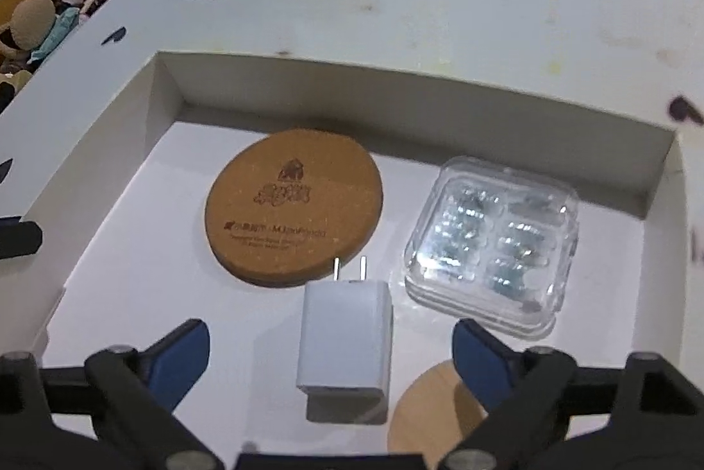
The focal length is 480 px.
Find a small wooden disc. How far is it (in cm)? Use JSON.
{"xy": [431, 418], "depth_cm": 16.6}
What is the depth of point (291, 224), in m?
0.241
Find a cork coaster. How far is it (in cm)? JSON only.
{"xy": [294, 220], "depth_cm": 24.2}
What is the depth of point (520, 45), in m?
0.302
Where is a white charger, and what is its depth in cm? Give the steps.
Pixel: (345, 334)
Edge pixels: (302, 324), (391, 329)
Size in the image = sqrt((391 - 302)^2 + (329 - 324)^2) = 89 px
Actual size: about 3.7 cm
Depth = focal length * actual size / size in the image = 480 * 3.7 / 89 = 20.0 cm
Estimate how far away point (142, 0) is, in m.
0.472
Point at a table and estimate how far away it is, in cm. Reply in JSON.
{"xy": [517, 7], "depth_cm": 32.7}
